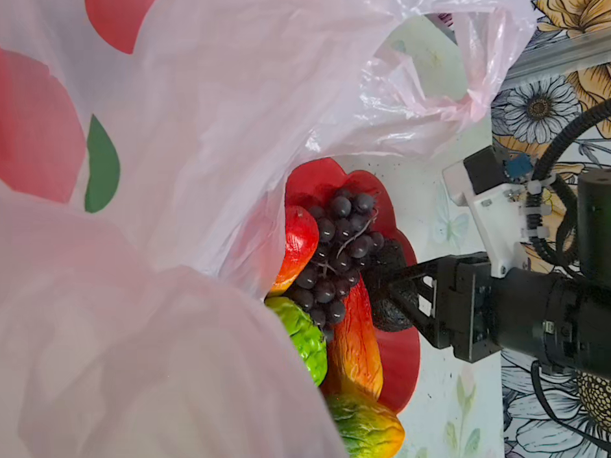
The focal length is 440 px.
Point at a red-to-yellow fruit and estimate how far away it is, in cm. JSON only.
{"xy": [300, 225], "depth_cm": 32.8}
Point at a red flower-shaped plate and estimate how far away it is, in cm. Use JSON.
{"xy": [318, 179], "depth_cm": 38.4}
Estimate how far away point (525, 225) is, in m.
0.333
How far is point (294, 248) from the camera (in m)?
0.323
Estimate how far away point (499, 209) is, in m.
0.334
